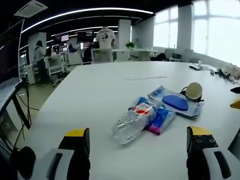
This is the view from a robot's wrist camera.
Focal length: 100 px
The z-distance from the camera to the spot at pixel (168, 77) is 63.1 cm.
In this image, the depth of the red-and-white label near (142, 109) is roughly 24.2 cm.
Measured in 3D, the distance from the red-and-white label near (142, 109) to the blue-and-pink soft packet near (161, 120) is 6.8 cm.
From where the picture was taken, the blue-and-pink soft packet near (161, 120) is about 24.4 cm away.
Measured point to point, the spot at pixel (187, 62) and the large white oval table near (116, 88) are 204.0 cm apart.
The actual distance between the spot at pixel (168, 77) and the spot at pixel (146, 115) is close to 51.1 cm.
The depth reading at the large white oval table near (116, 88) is 48.7 cm.
